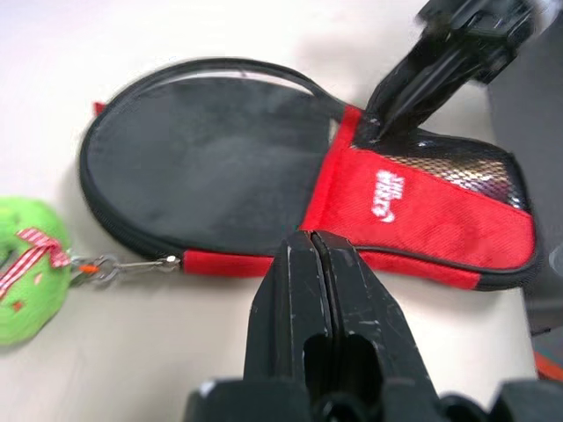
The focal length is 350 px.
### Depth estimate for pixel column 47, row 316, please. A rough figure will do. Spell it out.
fifteen centimetres

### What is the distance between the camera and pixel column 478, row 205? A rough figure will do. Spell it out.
nineteen centimetres

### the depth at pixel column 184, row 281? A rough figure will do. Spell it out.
sixteen centimetres

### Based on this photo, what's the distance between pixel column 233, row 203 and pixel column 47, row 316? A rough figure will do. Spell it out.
nine centimetres

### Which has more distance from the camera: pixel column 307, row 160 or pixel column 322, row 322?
pixel column 307, row 160

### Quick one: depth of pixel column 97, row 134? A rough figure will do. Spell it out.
nineteen centimetres

